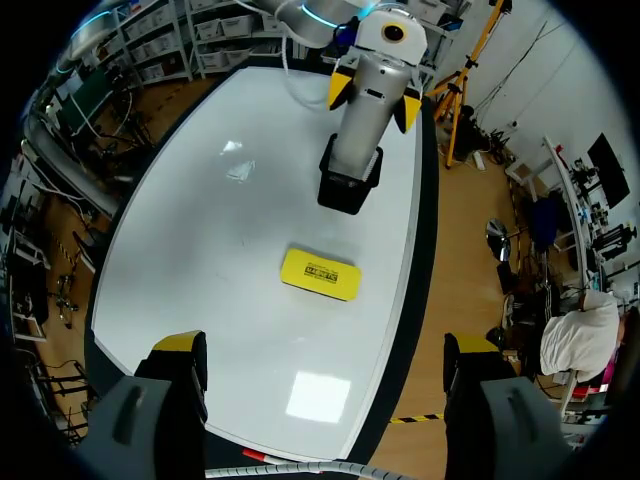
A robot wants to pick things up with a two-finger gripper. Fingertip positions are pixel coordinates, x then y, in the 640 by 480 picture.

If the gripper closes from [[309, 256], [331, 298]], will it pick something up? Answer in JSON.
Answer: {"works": false, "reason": "too_narrow"}

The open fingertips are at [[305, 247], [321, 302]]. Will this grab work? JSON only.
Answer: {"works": true}

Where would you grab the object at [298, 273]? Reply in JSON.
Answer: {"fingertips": [[313, 300], [326, 255]]}

